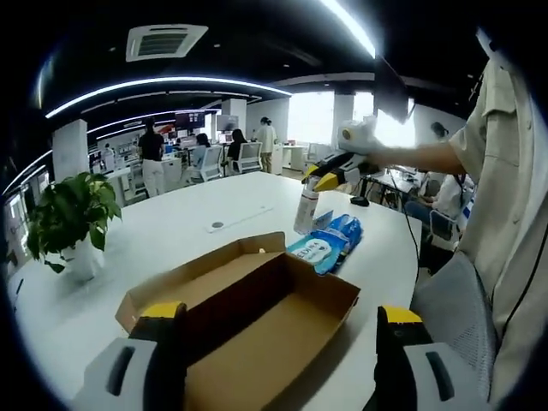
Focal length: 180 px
Need depth of the surface at (278,125) from the camera.
513.2 centimeters

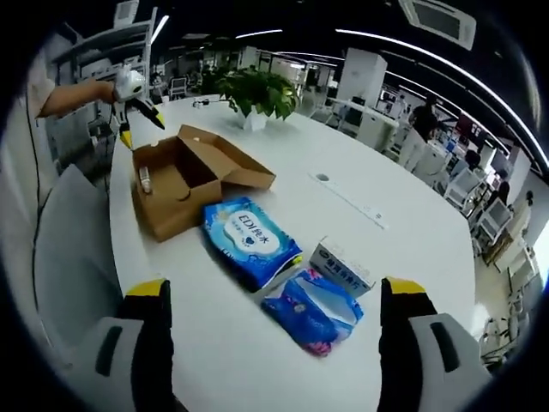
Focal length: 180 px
Need depth of the surface at (295,75) from the camera.
507.9 centimeters

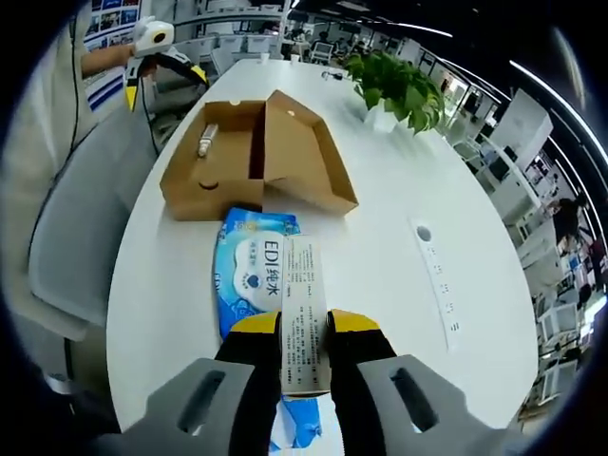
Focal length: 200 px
Need depth of the surface at (425,91) from the camera.
42.2 centimeters

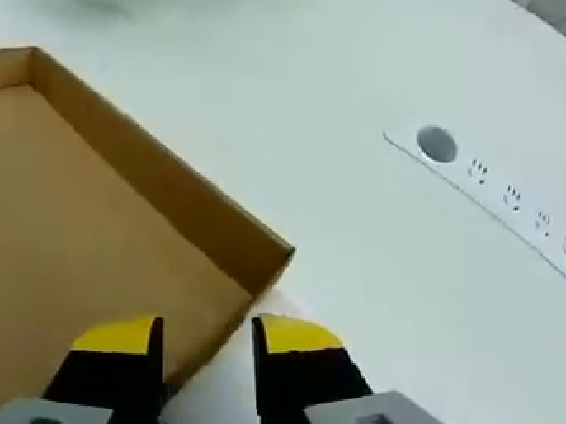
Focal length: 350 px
Need depth of the surface at (452,14) from the camera.
42.7 centimeters

